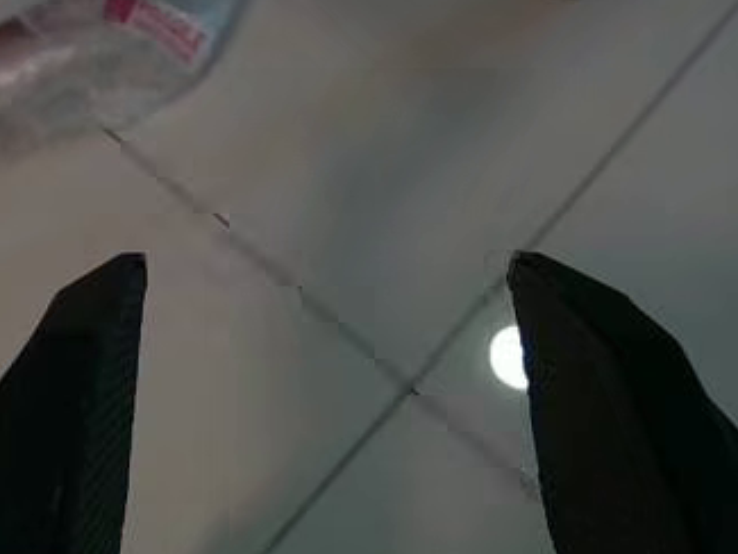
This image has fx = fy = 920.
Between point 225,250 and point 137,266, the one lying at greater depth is point 225,250.
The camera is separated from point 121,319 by 3.7 inches.
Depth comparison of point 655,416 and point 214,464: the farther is point 214,464.
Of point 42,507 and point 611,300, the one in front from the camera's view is point 42,507.
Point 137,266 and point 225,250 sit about 26.4 inches from each other.
